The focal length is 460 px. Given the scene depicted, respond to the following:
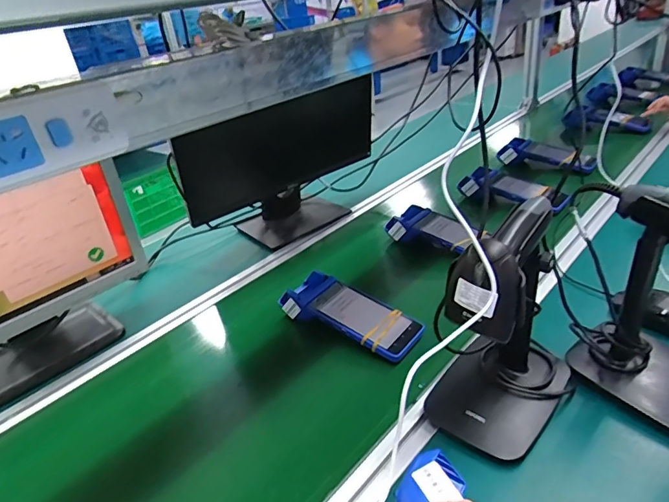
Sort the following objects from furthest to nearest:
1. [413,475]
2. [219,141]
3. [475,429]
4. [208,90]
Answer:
[219,141] > [475,429] > [208,90] > [413,475]

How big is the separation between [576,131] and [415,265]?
3.010 feet

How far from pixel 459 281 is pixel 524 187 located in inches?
26.82

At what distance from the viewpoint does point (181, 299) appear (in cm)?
85.4

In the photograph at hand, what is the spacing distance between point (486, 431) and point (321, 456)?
0.609ft

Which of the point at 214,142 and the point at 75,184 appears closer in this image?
the point at 75,184

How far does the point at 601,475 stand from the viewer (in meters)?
0.47

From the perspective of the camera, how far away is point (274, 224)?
1061mm

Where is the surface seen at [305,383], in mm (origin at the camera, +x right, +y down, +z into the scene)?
(-38, 177, 616)

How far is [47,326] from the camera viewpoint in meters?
0.77

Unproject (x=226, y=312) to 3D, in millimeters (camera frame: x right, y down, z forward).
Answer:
(-191, 109, 817)

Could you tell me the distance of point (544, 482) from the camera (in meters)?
0.48

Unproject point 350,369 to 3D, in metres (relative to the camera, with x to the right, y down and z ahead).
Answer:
(0.022, 0.166, 0.646)

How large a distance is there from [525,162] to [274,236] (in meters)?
0.70

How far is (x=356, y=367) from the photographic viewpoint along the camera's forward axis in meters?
0.65

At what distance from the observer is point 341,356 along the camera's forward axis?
2.188ft

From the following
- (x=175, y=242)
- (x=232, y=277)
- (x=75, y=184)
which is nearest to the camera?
(x=75, y=184)

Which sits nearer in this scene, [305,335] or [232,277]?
[305,335]

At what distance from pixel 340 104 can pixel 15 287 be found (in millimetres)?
719

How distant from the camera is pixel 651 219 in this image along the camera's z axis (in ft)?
1.52

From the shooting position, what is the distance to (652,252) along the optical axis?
0.49m

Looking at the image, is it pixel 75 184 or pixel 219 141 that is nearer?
pixel 75 184

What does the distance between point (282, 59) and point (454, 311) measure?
0.32 m
